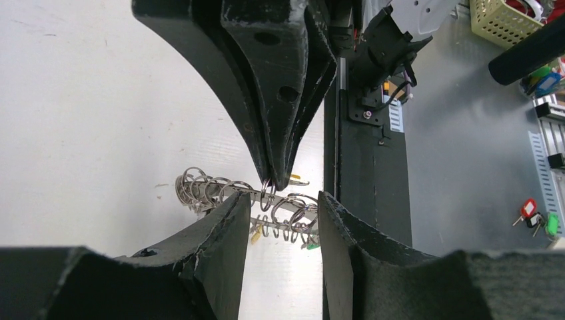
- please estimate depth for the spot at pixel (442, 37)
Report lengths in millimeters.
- 652 mm or so.
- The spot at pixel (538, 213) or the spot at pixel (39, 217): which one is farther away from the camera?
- The spot at pixel (538, 213).
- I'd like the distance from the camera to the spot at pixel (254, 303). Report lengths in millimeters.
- Around 374 mm.
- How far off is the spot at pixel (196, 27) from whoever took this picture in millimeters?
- It's 87 mm away.
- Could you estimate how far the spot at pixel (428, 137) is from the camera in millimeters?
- The depth is 547 mm.
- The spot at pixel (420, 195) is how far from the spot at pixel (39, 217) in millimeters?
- 547 mm or so.
